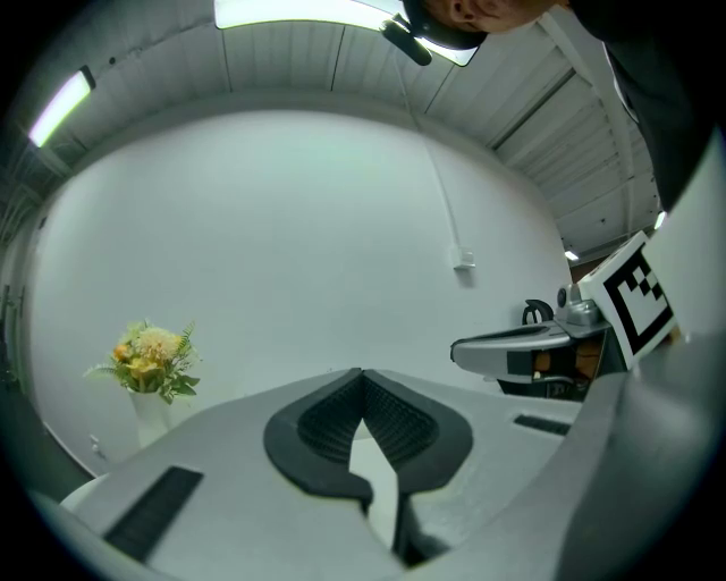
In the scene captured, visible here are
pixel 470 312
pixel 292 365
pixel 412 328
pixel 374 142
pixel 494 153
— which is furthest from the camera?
pixel 494 153

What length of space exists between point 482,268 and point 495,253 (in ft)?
0.510

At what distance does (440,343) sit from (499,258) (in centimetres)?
56.4

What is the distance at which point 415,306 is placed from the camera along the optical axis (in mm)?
534

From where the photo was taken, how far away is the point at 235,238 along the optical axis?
1.438 ft

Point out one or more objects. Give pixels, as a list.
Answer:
- flowers (151,361)

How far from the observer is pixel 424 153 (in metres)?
0.737

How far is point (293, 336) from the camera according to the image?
43.2 cm

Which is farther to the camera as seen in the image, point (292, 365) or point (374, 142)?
point (374, 142)

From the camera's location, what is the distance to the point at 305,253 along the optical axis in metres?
0.485

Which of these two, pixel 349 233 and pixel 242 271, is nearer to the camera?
pixel 242 271

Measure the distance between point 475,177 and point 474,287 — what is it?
0.745 meters

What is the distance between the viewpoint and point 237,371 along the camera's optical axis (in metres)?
0.373

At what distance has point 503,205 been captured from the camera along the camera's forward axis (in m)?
0.842

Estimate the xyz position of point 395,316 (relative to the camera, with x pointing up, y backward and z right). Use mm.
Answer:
(-82, -512, 97)

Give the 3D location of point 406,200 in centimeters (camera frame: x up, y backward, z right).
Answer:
(35.3, -62.2, 17.1)

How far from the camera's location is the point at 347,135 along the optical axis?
25.07 inches

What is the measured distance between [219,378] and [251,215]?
0.495 metres
